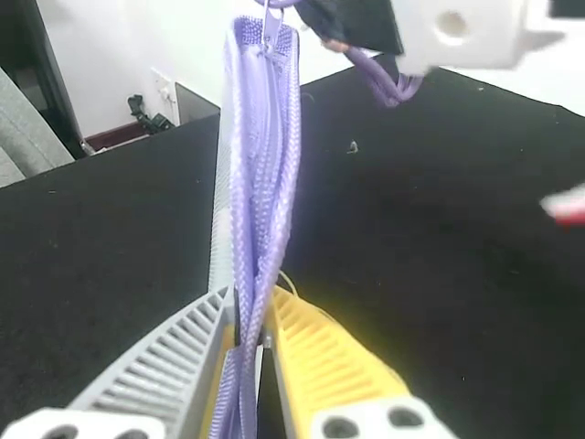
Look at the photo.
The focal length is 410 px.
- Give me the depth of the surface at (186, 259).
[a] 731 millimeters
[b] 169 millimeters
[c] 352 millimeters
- c
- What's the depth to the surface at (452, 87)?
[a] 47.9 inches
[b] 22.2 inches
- b
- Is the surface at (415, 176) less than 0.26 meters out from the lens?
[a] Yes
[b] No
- b
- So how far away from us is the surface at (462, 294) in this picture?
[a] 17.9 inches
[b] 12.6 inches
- b
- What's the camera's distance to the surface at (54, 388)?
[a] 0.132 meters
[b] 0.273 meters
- b
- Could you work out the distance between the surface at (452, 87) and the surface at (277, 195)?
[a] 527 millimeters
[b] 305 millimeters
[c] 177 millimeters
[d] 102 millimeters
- a
